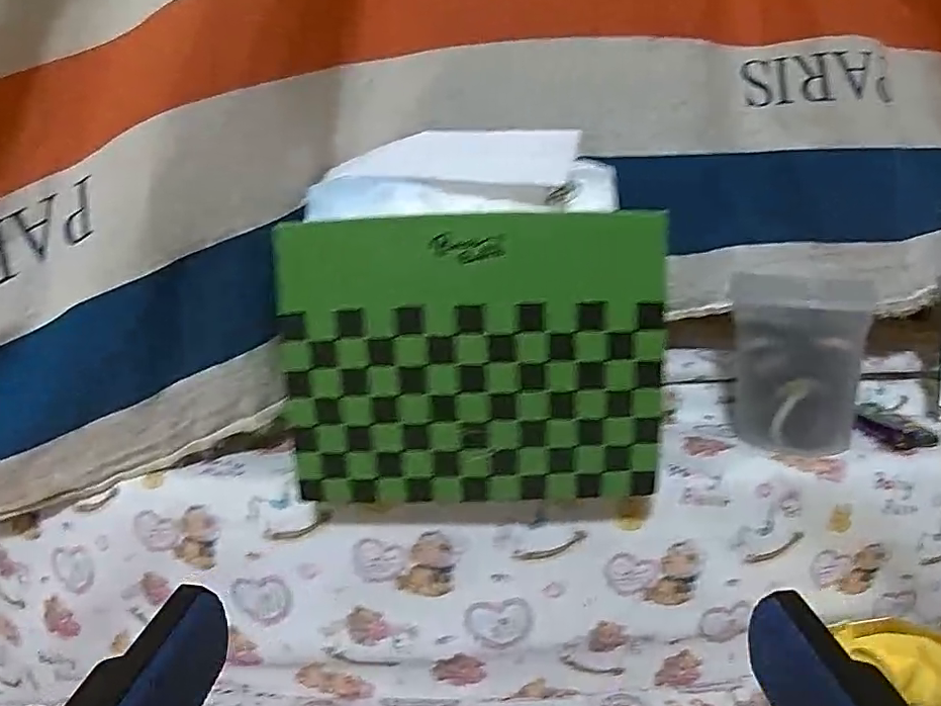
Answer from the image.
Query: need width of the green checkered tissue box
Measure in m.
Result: 0.174 m
